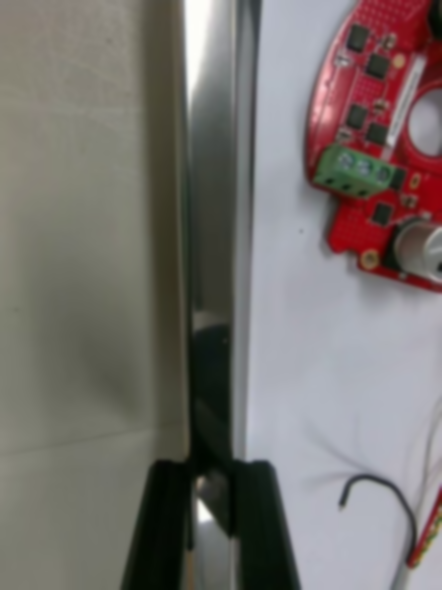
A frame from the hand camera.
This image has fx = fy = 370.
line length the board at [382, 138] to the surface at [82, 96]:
8.7 cm
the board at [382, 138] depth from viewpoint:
11.0 cm
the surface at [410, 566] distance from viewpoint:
17.1 cm
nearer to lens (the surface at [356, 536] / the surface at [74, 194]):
the surface at [74, 194]
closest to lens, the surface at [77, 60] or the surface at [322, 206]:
the surface at [77, 60]
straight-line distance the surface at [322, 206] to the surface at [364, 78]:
3.8 cm
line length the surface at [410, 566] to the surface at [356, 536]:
4.0 cm
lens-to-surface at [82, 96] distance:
8.8 cm
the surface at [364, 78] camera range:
10.5 cm
